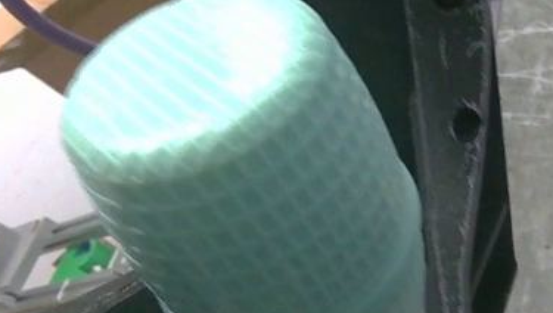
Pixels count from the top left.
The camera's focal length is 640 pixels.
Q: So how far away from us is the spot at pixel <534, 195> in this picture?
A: 19.2 in
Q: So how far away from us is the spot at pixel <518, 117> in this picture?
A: 21.8 in
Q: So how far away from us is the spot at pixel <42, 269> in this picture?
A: 42.2 in
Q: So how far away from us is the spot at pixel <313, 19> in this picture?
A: 3.3 in
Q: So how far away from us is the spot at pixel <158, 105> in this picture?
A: 3.1 in
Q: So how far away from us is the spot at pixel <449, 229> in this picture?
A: 6.0 in
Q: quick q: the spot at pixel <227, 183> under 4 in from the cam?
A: yes
